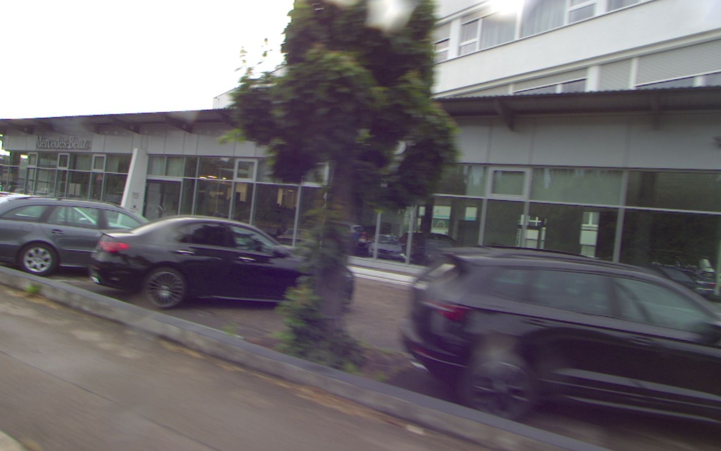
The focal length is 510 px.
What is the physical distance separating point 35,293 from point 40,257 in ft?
11.4

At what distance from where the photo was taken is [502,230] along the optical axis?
22.2 meters

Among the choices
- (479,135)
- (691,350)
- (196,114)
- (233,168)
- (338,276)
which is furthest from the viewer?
(233,168)

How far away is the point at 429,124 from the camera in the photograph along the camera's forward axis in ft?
20.7

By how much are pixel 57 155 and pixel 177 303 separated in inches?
999

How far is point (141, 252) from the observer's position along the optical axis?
7.71 meters

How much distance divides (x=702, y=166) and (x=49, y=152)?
1211 inches

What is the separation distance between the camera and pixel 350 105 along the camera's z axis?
5282 mm

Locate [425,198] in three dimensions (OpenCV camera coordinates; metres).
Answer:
(0.82, -0.33, 6.65)

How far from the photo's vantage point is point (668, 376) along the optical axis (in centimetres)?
506

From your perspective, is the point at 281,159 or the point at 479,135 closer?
the point at 281,159

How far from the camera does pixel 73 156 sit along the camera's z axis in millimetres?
27907

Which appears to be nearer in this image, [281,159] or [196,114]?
[281,159]

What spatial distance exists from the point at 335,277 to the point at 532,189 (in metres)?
10.4

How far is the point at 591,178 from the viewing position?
47.2 ft

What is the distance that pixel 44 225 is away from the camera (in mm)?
9315

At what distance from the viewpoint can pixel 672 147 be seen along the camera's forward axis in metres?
13.2

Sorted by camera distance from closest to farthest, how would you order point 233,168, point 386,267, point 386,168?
1. point 386,168
2. point 386,267
3. point 233,168

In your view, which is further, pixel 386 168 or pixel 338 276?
pixel 386 168

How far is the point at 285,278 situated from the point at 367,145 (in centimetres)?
300

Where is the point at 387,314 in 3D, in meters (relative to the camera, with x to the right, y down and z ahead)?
(0.50, 1.64, 9.94)

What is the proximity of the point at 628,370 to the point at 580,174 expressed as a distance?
10.5m

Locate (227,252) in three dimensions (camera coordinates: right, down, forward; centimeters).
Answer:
(-220, 43, 837)
